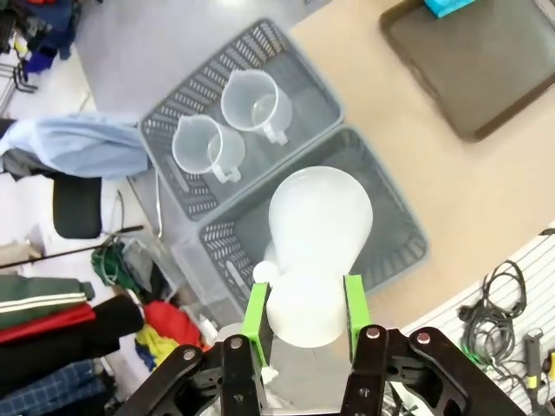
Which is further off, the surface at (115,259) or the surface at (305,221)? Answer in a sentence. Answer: Comparing how far the surface at (115,259) and the surface at (305,221) are from the camera, the farther is the surface at (115,259).
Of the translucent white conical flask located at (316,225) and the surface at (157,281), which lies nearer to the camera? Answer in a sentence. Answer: Of the translucent white conical flask located at (316,225) and the surface at (157,281), the lower depth value goes to the translucent white conical flask located at (316,225).
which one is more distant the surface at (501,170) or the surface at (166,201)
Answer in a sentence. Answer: Of the surface at (501,170) and the surface at (166,201), the camera is farther from the surface at (166,201).
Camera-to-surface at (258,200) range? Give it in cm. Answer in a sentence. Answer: In camera coordinates, the surface at (258,200) has a depth of 55.4 centimeters.
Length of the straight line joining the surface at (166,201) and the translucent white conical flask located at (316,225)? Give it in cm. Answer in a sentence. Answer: The distance separating the surface at (166,201) and the translucent white conical flask located at (316,225) is roughly 164.3 centimeters.
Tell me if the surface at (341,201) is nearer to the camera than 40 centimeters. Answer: Yes.
